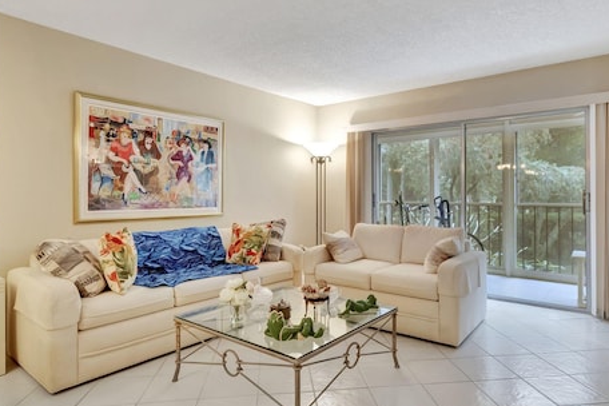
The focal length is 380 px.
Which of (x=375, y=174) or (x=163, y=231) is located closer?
(x=163, y=231)

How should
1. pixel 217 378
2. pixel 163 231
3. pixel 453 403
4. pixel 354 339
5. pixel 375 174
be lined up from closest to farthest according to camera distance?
pixel 453 403
pixel 217 378
pixel 354 339
pixel 163 231
pixel 375 174

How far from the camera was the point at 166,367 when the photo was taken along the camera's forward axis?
2.60 metres

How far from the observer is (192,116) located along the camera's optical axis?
3.85m

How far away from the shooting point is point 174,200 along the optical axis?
3731 mm

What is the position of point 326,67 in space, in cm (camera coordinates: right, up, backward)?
(23, 134, -369)

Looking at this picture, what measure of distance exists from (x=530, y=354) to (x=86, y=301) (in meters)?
3.06

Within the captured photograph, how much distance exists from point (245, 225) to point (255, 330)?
229cm

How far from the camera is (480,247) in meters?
4.43

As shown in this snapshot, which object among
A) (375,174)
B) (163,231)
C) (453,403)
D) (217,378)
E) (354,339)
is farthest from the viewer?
(375,174)

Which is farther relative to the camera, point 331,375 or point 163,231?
point 163,231

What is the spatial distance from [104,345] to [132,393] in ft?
1.22

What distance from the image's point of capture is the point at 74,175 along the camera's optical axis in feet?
10.1

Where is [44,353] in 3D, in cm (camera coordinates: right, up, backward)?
(-151, -87, -229)

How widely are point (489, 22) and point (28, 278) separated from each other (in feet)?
11.8

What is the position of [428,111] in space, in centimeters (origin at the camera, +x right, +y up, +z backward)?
(146, 107, -431)

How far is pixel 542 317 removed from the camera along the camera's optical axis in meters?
3.45

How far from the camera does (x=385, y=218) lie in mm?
5011

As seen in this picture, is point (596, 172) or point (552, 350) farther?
point (596, 172)

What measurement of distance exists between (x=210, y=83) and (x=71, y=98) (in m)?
1.36

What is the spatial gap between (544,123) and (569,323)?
6.62 ft

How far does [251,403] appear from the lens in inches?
83.4

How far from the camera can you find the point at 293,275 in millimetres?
3820
